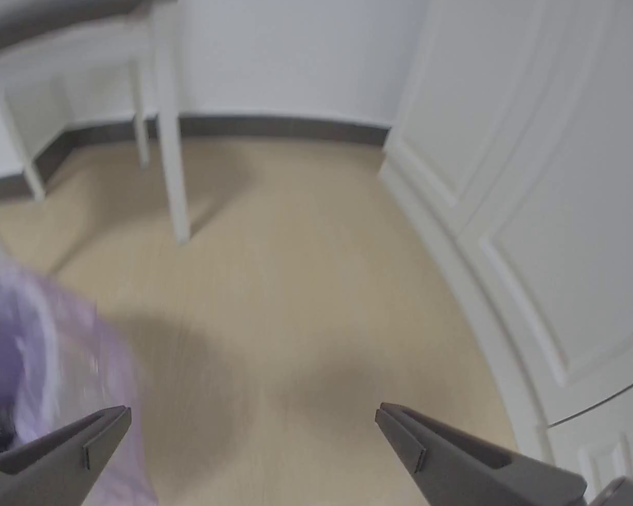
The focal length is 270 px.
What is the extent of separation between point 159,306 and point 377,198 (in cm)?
64.0

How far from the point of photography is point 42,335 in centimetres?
11.2

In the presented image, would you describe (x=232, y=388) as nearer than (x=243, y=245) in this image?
Yes

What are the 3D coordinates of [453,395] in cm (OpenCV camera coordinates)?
(25.4, 24.0, 42.4)

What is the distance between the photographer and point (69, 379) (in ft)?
0.343

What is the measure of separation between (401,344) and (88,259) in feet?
2.071

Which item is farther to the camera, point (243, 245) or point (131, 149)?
point (131, 149)

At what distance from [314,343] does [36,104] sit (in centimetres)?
98.6

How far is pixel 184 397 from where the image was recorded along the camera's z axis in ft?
1.020

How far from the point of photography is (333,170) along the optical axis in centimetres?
84.3

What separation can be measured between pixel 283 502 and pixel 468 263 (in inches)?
21.43

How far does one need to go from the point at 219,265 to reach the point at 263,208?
8.27 inches

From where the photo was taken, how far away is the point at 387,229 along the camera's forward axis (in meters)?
0.692

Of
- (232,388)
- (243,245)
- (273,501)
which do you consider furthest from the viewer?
(243,245)

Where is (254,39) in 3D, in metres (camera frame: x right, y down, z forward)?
(-0.148, -0.635, 0.662)

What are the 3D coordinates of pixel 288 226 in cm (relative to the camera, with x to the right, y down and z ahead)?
(-6.3, -6.2, 60.9)

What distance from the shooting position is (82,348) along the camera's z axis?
127mm

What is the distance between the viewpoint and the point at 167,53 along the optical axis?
273 millimetres

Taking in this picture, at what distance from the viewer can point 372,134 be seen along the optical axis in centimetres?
100.2

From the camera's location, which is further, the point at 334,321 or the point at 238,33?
the point at 238,33

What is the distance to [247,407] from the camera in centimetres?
32.8

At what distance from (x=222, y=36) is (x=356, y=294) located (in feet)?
2.590

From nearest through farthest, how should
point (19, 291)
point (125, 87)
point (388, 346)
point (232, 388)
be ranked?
point (19, 291)
point (232, 388)
point (388, 346)
point (125, 87)
